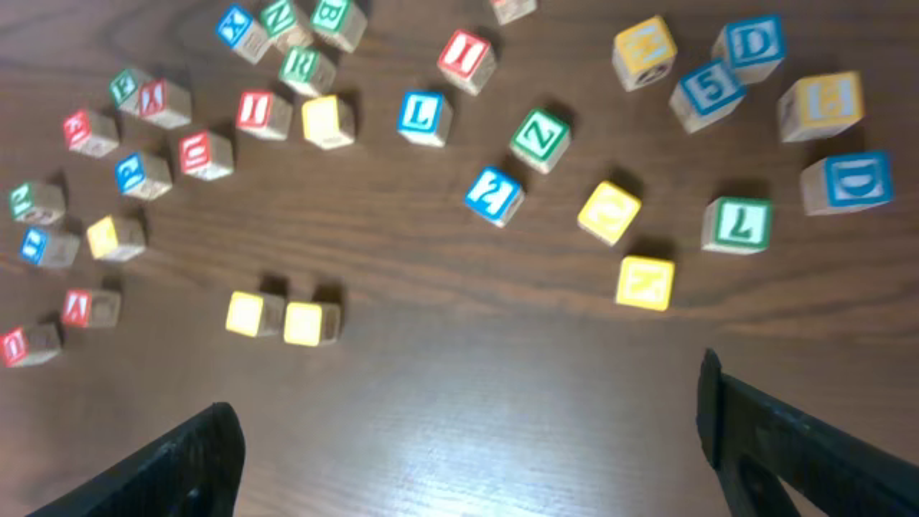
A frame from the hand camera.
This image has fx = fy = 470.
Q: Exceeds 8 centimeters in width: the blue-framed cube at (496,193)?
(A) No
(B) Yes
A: A
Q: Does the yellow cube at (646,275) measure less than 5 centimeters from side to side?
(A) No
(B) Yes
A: B
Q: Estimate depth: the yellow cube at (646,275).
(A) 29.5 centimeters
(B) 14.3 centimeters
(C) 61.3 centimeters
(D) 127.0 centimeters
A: A
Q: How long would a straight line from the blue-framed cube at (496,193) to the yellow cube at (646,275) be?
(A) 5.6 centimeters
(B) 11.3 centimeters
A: B
